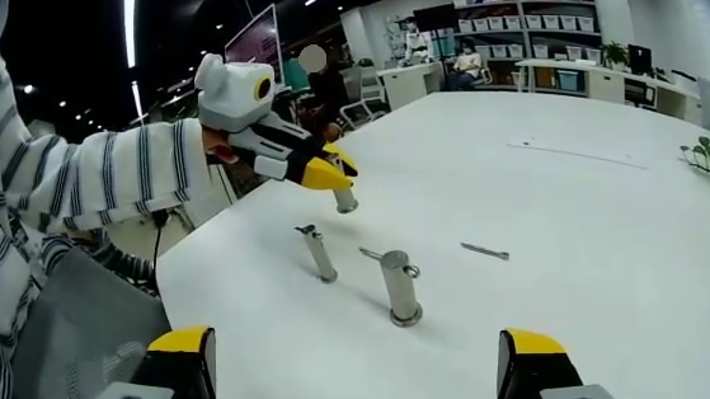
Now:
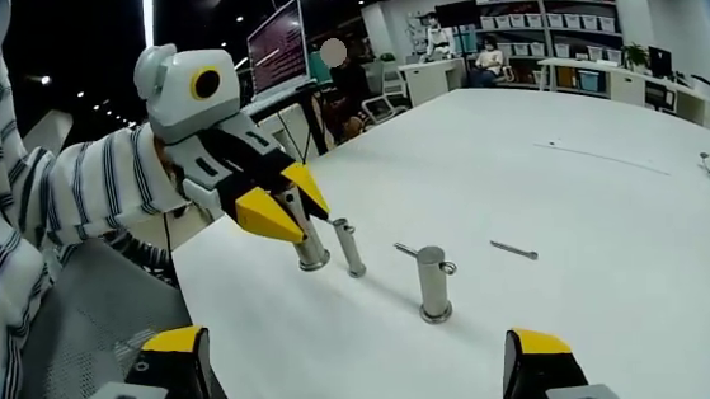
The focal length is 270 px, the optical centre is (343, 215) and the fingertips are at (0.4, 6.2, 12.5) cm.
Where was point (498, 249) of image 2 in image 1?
[468, 251]
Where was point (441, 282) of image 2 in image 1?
[407, 286]
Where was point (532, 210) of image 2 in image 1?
[504, 210]
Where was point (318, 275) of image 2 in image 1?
[291, 280]
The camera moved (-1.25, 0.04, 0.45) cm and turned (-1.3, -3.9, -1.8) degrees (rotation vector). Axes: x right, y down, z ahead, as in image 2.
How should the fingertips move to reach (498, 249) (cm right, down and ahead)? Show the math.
In image 1: (468, 251)
Lens distortion: too large to triangulate
Depth ~ 23.4 cm
Right of the camera ~ 15.3 cm
Down from the camera ~ 3.4 cm
Offset = (right, down, depth) - fingertips = (15.3, 3.4, 23.4) - (0.4, 6.2, 12.5) = (14.9, -2.8, 10.9) cm
Between the fingers? no
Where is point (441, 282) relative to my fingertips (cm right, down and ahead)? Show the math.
In image 1: (407, 286)
Lens distortion: too large to triangulate
Depth ~ 17.3 cm
Right of the camera ~ 6.7 cm
Down from the camera ~ 4.7 cm
Offset = (right, down, depth) - fingertips = (6.7, 4.7, 17.3) - (0.4, 6.2, 12.5) = (6.3, -1.5, 4.8) cm
Between the fingers? no
